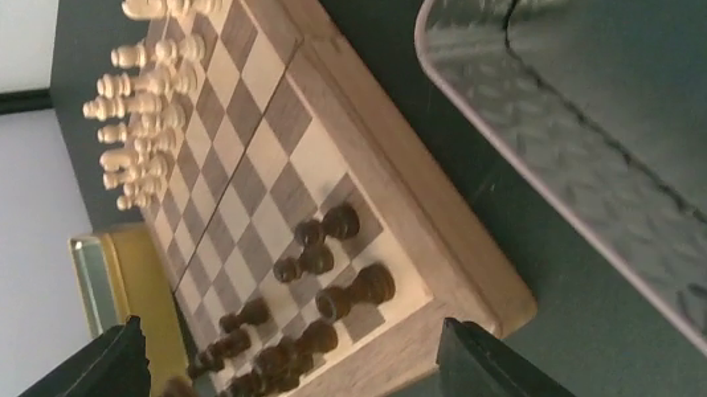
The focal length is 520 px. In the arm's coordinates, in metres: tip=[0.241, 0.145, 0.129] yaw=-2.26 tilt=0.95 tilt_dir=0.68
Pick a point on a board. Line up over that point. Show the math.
Board: pixel (293, 135)
Spot straight below the gripper: (603, 211)
Error right in the picture ≈ -0.132 m
Error up in the picture ≈ 0.004 m
Picture right, in the arm's axes = (cos(yaw), sin(yaw)) = (cos(-2.26), sin(-2.26)) = (-0.636, -0.772)
Picture up, in the arm's axes = (-sin(yaw), cos(yaw)) = (0.772, -0.636)
Move = error right × picture right + error up × picture up = -0.132 × (-0.636, -0.772) + 0.004 × (0.772, -0.636) = (0.087, 0.099) m
Goal = tip + move = (0.241, 0.145) + (0.087, 0.099) = (0.328, 0.244) m
Distance to move = √(0.087² + 0.099²) = 0.132 m
Lined up before moving (within 0.02 m)? 0.132 ≥ 0.02, so no
